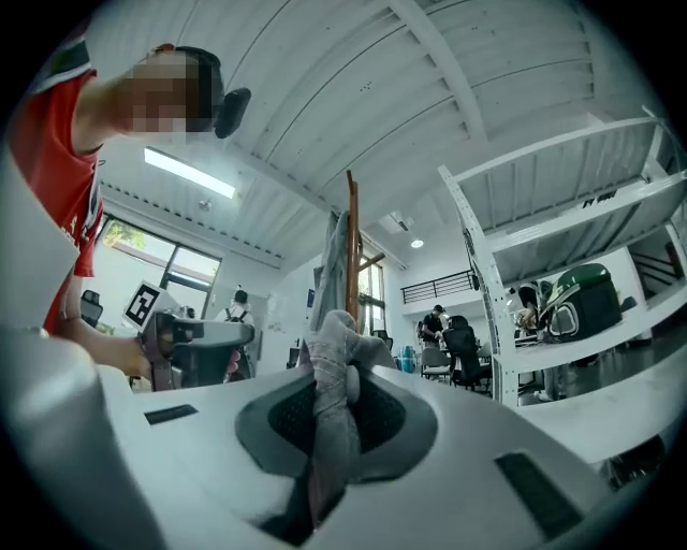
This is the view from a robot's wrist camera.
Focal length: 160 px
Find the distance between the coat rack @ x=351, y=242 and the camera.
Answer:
479 millimeters.
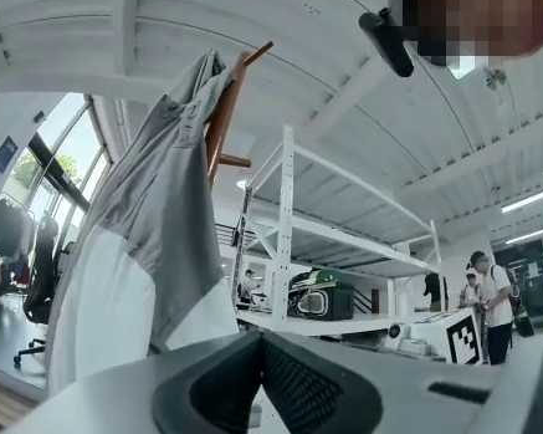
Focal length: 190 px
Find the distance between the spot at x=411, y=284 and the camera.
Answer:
1833 millimeters.
